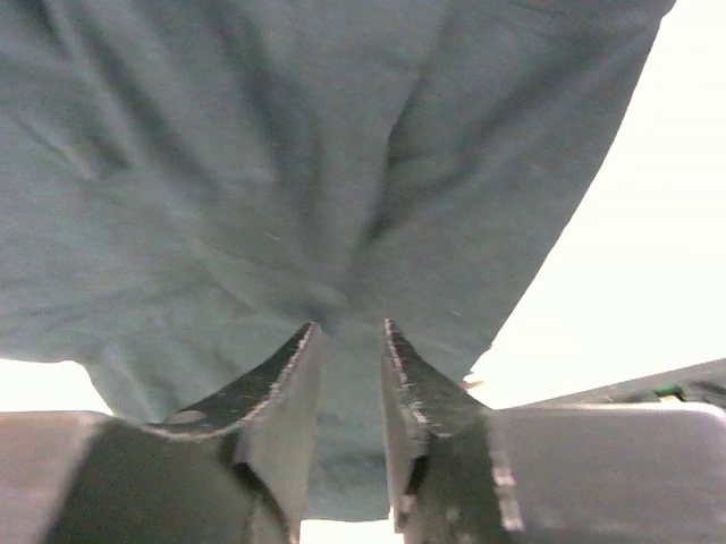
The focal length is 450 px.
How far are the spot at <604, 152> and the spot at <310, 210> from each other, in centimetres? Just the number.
12.3
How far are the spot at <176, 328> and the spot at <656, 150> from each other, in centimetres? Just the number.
23.9
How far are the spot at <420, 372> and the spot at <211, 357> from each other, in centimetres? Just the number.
17.9
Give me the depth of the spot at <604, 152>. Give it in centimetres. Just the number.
17.8
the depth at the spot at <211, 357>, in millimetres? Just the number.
248
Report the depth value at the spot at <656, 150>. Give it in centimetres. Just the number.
17.8
